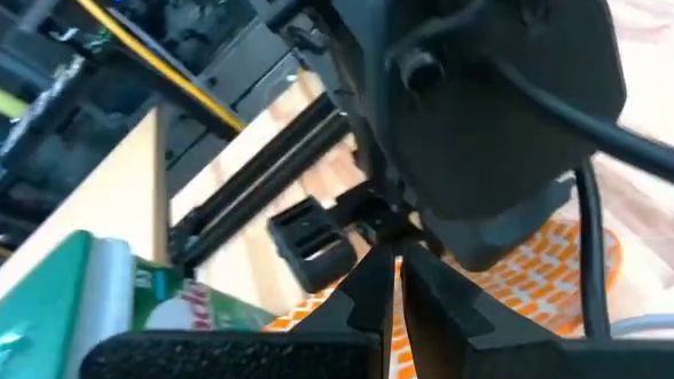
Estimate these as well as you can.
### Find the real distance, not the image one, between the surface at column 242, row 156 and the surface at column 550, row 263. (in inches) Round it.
16

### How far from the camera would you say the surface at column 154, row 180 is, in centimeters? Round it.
72

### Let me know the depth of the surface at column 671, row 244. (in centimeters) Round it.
20

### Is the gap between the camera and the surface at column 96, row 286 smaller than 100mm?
No.

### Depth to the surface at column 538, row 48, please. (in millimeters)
78

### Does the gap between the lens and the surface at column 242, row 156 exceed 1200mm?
No.

